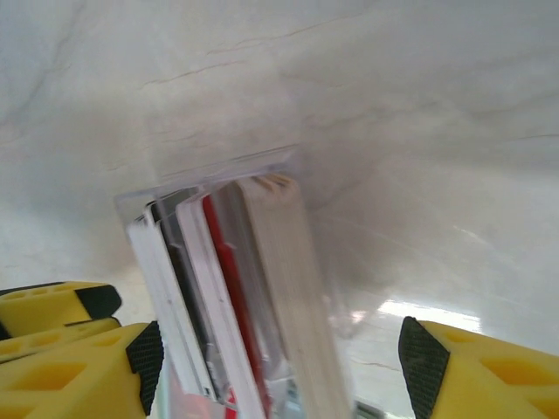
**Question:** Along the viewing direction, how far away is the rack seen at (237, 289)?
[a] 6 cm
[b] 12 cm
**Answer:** b

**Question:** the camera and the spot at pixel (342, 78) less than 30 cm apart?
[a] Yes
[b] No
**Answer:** a

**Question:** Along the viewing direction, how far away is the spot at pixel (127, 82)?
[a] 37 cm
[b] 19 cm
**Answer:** b

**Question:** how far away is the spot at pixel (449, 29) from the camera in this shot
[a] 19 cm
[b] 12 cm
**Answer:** b

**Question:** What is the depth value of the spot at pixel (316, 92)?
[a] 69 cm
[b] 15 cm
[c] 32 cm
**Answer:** b

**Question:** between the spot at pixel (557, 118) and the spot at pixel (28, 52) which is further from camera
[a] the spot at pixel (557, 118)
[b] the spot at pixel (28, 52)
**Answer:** b

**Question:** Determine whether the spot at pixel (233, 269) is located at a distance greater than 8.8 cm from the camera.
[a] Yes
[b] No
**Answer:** a

